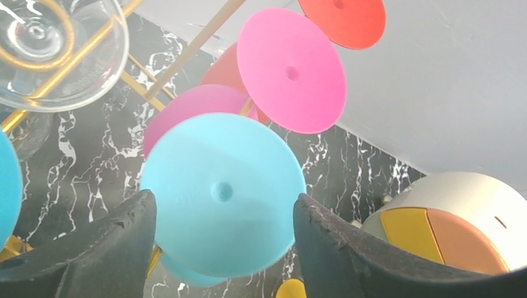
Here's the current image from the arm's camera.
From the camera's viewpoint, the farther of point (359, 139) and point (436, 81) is point (359, 139).
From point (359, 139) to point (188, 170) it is 68 cm.
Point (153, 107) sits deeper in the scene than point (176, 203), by 36 cm.
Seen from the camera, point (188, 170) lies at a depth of 15 cm.
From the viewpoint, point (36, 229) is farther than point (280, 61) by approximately 19 cm.
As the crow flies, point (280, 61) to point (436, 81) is 49 cm.
